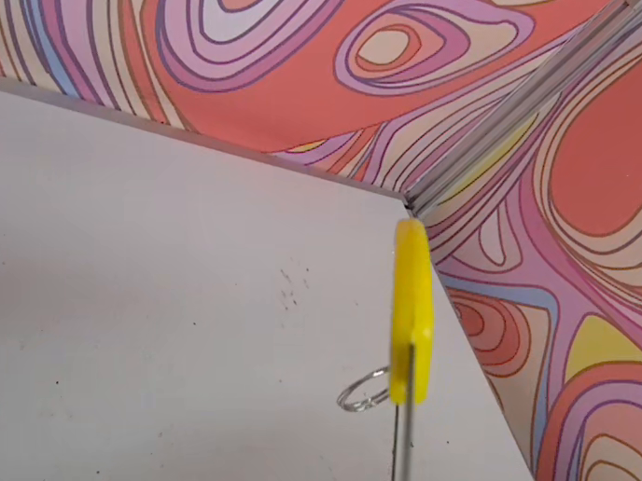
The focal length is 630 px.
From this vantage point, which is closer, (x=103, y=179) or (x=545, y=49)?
(x=103, y=179)

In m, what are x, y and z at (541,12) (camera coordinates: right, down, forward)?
(0.289, -0.278, 0.788)

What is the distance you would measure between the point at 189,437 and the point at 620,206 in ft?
1.986

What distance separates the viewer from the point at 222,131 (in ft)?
2.488

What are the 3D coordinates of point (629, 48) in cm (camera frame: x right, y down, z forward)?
(41.7, -24.3, 80.7)

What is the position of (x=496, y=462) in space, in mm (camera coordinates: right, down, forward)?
(211, 245, 731)

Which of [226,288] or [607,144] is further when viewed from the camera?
[607,144]

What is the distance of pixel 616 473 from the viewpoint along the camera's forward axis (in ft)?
2.502

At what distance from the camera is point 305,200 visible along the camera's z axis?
0.781 meters

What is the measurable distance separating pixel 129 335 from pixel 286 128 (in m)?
0.365

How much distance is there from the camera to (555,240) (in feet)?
2.796

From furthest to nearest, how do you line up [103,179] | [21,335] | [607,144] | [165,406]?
[607,144], [103,179], [165,406], [21,335]

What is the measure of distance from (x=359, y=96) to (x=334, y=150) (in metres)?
0.090

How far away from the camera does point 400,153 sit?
3.007 feet

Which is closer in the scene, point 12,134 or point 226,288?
point 12,134

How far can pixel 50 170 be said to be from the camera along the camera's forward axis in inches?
21.77

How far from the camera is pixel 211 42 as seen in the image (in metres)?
0.658

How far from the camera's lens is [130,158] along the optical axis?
0.622 m

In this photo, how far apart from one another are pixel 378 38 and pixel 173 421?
0.463 meters

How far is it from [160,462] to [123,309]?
12.1 cm

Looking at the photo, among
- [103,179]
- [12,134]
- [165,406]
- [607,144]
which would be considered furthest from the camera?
[607,144]

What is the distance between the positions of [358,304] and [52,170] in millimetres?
349

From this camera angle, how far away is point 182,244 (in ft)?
1.978
